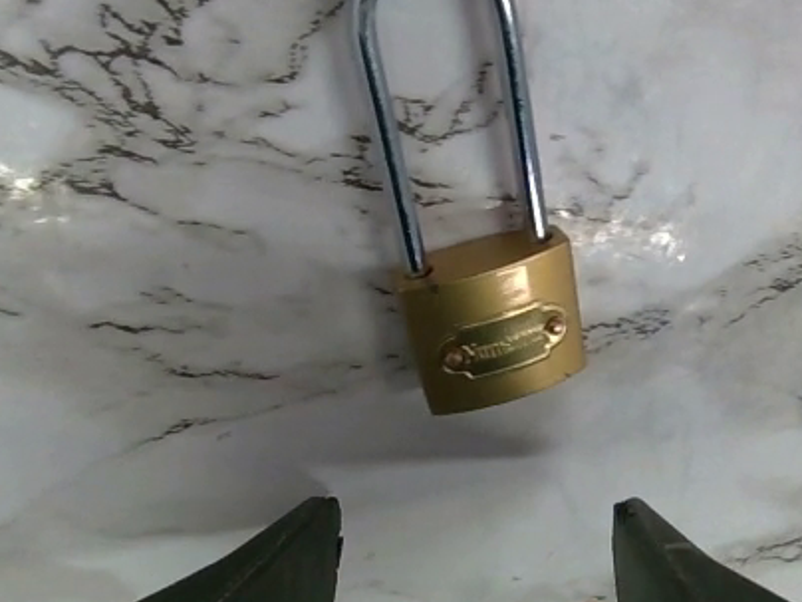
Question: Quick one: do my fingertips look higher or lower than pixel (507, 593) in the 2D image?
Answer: Higher.

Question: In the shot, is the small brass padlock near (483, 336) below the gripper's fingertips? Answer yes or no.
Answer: No.

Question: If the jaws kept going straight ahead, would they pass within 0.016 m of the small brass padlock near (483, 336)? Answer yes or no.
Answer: no

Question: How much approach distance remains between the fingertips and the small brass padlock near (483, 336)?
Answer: Roughly 1.2 cm.

